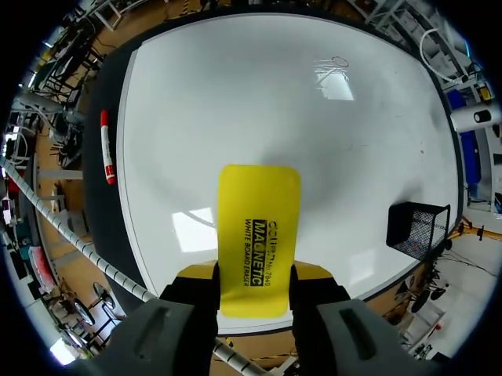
the yellow eraser est. width: 4.7 centimeters
the yellow eraser camera depth: 9.5 centimeters
